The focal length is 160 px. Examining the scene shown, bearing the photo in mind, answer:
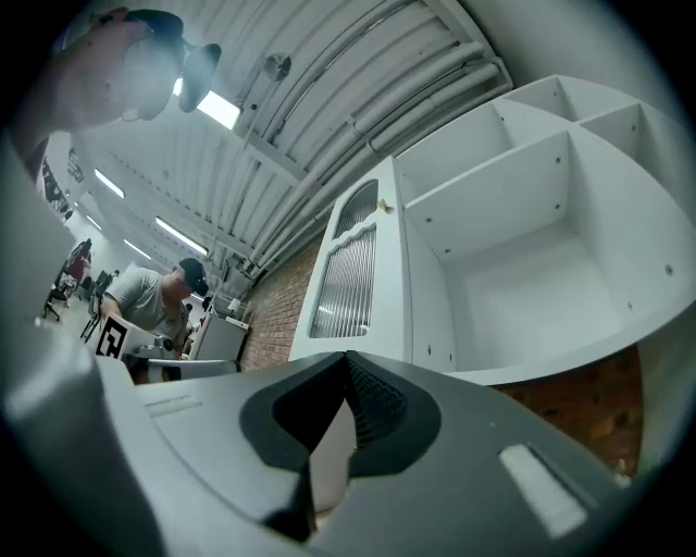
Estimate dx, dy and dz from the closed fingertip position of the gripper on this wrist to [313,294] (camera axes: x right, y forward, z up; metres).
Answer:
(-0.085, 0.309, 0.003)

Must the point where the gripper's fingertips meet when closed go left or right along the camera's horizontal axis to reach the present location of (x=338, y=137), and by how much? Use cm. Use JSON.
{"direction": "left", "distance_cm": 8.9}

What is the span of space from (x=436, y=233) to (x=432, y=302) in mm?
188

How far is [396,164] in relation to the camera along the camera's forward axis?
487 mm

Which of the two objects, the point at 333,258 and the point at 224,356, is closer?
the point at 333,258

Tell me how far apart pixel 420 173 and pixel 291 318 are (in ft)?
3.96

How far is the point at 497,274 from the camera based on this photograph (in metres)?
0.33

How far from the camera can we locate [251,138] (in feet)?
3.70

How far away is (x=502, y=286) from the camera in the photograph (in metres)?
0.31

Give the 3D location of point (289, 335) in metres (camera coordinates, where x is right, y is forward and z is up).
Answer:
(-0.425, 1.093, -0.434)

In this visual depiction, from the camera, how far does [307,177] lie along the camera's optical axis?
3.963 feet

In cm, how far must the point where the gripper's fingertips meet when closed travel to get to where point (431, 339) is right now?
19.8

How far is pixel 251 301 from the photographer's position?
281.4 centimetres

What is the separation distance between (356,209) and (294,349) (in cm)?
44.5

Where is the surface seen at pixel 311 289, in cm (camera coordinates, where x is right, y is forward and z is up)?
(-10.3, 43.7, -4.1)

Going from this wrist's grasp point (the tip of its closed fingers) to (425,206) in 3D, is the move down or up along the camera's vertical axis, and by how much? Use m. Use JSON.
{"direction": "up", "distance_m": 0.199}

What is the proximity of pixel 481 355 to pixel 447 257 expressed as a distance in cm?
27.6

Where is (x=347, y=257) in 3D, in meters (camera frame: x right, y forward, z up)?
(-0.005, 0.402, 0.043)

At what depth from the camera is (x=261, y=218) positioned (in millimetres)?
2133

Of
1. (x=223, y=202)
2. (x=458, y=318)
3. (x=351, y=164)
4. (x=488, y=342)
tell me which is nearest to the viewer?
(x=488, y=342)

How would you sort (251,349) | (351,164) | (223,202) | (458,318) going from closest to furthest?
1. (458,318)
2. (351,164)
3. (251,349)
4. (223,202)

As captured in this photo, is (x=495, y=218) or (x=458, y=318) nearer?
(x=495, y=218)

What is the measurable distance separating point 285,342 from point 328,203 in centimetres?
123.1

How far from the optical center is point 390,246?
0.926 feet

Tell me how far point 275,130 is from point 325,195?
0.84m

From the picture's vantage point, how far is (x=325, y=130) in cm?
116.3

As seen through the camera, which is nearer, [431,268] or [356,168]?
[431,268]
